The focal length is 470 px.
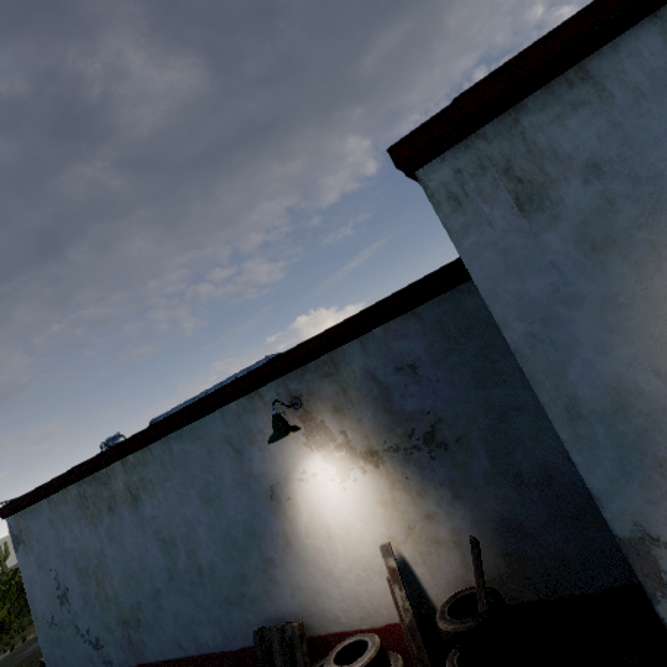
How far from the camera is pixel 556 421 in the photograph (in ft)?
11.0

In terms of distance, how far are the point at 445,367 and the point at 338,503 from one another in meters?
2.26

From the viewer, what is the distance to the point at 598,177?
3055 mm

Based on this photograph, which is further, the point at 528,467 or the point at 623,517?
the point at 528,467

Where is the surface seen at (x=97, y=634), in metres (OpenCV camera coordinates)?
(-4.26, 5.34, 8.75)

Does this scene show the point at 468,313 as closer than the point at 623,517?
No

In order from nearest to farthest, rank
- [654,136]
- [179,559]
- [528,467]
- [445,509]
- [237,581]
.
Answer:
[654,136]
[528,467]
[445,509]
[237,581]
[179,559]

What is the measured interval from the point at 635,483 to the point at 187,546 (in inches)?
251

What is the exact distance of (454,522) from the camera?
5.47 m

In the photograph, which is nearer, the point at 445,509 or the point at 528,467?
the point at 528,467

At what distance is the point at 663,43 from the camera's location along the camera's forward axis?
2810 millimetres

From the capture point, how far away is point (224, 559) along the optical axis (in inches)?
281

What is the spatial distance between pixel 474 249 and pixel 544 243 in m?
0.46

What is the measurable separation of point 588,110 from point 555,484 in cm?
354

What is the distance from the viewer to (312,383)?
611cm

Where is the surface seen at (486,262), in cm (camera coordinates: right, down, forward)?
(110, -53, 343)

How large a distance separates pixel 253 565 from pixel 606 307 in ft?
19.1

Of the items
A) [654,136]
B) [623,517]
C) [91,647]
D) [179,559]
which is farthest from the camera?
[91,647]

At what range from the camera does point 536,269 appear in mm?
3295

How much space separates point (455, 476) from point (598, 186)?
11.3 feet

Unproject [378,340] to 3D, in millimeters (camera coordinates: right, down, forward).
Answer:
(516, 56, 5622)

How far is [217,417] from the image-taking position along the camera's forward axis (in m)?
6.92

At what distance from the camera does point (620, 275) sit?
121 inches
